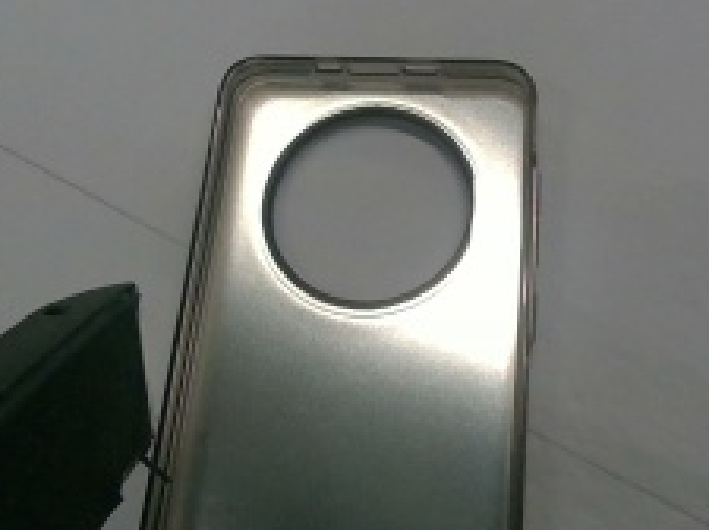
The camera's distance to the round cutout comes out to 17.4 cm.
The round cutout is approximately 5.2 cm in width.
